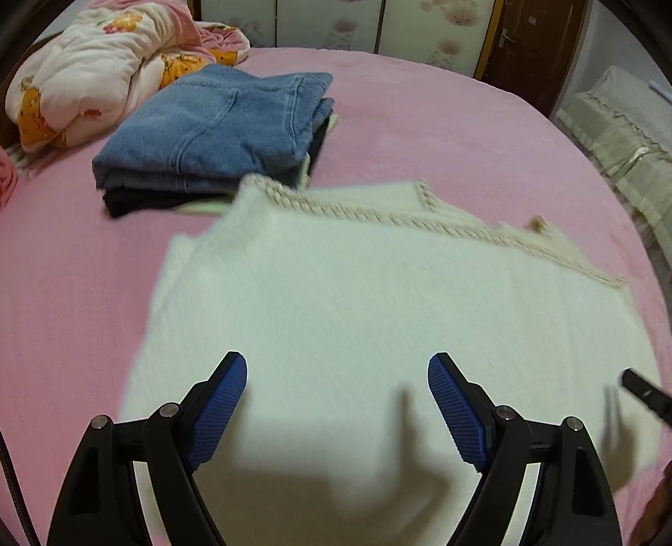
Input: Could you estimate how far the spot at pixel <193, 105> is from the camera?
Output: Approximately 0.277 metres
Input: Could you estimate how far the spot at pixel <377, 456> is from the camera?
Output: Approximately 0.128 metres
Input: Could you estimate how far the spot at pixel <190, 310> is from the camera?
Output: Approximately 0.165 metres
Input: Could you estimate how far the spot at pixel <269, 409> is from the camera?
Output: Approximately 0.137 metres
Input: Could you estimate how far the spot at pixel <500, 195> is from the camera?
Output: Approximately 0.314 metres
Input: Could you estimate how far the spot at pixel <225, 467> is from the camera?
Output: Approximately 0.113 metres
